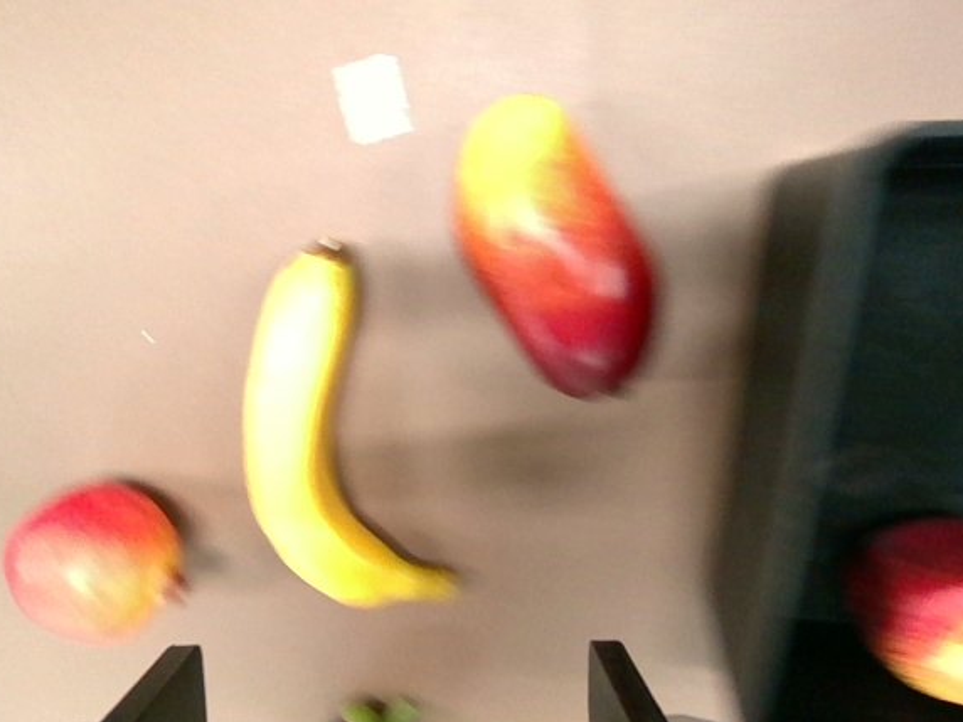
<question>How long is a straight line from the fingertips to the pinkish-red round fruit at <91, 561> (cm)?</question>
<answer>21.5 centimetres</answer>
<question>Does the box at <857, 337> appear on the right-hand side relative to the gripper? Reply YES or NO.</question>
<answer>YES</answer>
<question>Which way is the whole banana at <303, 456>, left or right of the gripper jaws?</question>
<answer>left</answer>
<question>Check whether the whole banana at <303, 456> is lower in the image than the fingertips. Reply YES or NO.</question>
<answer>NO</answer>
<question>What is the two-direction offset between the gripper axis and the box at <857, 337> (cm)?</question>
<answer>19.1 centimetres right; 8.4 centimetres up</answer>
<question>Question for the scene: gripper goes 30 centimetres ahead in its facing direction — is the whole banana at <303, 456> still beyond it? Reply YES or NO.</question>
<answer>NO</answer>
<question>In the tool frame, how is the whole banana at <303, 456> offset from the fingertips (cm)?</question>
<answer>5.4 centimetres left; 2.8 centimetres up; 14.5 centimetres forward</answer>
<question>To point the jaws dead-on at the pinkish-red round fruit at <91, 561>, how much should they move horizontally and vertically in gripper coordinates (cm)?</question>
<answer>15.7 centimetres left; 2.2 centimetres down</answer>
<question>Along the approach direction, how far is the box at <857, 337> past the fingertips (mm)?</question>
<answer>125 millimetres</answer>
